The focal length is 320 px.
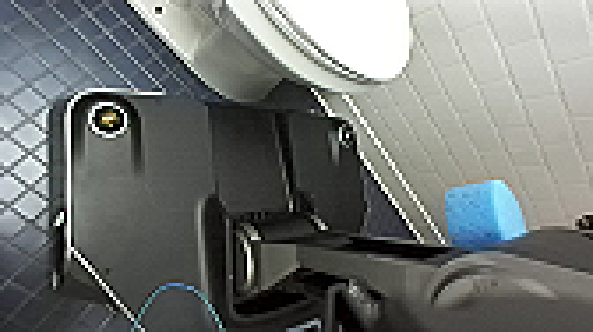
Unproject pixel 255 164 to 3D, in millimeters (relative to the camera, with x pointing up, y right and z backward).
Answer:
(23, -79, -684)

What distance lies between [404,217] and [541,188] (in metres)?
0.551

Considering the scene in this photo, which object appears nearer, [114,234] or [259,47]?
[114,234]

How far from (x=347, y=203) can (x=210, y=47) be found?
1.698ft

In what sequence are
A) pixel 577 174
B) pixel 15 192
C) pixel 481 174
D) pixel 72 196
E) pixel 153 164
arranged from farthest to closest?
pixel 481 174 → pixel 577 174 → pixel 15 192 → pixel 153 164 → pixel 72 196

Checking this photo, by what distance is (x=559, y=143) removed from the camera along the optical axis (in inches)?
31.30

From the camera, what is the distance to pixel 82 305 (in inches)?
27.00

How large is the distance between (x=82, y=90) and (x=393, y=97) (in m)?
0.830

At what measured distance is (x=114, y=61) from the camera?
2.486ft

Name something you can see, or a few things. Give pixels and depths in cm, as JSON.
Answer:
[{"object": "dark blue tiled floor", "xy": [37, 178], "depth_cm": 65.4}]

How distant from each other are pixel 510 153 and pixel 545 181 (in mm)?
131

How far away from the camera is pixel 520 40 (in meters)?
0.676

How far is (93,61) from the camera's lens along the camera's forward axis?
732 mm

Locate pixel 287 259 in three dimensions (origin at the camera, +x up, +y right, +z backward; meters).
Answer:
(-0.120, -0.007, -0.445)

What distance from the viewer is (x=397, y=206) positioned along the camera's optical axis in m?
1.368

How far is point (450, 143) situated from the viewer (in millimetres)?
984

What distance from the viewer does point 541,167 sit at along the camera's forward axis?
873 millimetres

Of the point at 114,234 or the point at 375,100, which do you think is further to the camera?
the point at 375,100
